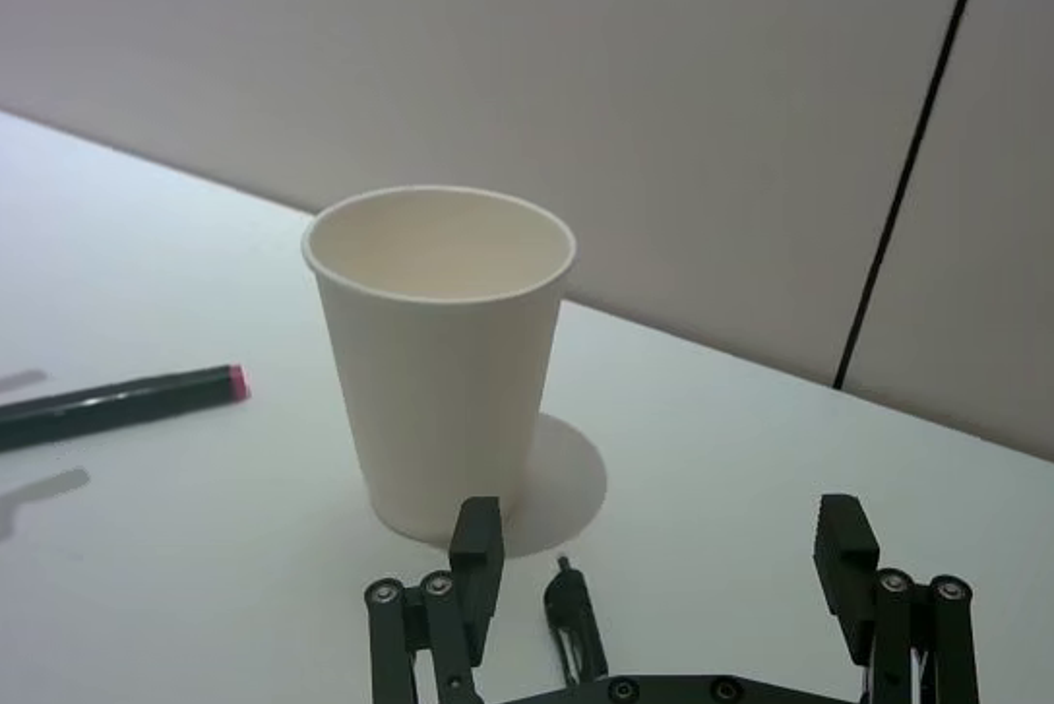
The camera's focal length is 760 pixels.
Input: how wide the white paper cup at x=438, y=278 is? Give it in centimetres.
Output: 7.4 cm
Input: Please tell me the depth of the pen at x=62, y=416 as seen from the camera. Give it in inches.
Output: 12.1 in
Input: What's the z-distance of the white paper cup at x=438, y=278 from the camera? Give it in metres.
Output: 0.298 m
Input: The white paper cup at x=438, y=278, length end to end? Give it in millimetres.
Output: 128 mm
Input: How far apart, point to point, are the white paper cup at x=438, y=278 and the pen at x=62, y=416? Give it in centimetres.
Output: 16.7 cm
